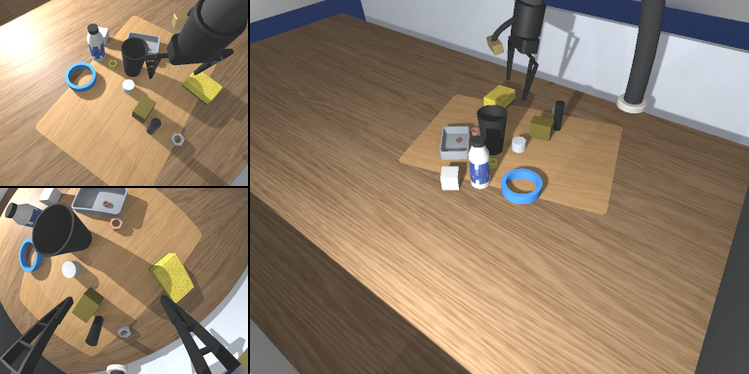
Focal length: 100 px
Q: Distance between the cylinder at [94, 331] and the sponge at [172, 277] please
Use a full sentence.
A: From the cylinder at [94, 331] to the sponge at [172, 277] it is 19.5cm.
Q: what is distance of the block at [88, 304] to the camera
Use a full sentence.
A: From the viewpoint of this photo, the block at [88, 304] is 19.6cm away.
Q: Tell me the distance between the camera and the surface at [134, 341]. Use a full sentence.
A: The depth of the surface at [134, 341] is 28.1cm.
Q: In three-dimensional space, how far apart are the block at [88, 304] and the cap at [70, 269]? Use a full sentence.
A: A string stretched from the block at [88, 304] to the cap at [70, 269] would measure 8.3cm.
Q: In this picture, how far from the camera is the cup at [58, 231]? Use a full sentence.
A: From the lens, the cup at [58, 231] is about 15.4cm away.
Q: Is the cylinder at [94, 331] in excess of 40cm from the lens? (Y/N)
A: N.
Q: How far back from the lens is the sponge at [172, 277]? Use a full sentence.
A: The range from the camera to the sponge at [172, 277] is 19.1cm.
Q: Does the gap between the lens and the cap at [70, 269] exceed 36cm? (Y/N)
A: N.
